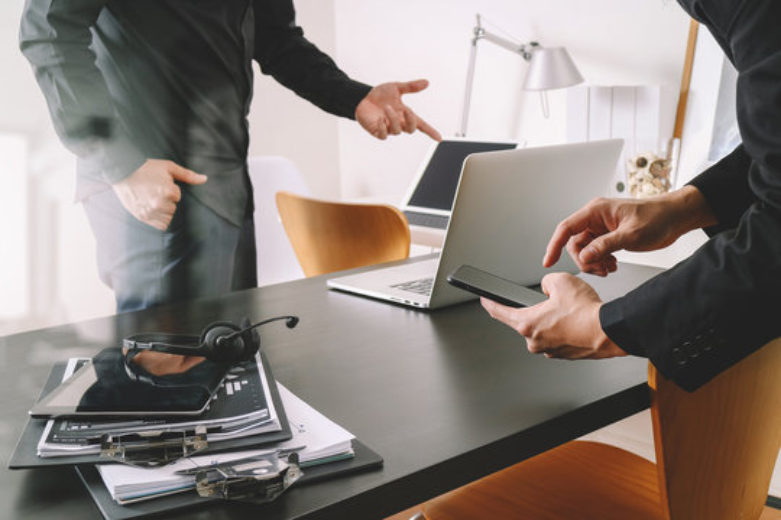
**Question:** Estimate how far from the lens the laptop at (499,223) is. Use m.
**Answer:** It's roughly 1.555 m from the lens.

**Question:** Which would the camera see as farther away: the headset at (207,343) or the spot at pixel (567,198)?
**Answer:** The spot at pixel (567,198) is farther.

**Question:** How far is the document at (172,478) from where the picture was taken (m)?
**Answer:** Around 1.005 m.

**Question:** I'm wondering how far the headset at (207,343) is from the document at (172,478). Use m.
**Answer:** Around 0.247 m, point to point.

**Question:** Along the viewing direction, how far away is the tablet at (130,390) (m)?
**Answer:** The tablet at (130,390) sits about 1.118 m away.

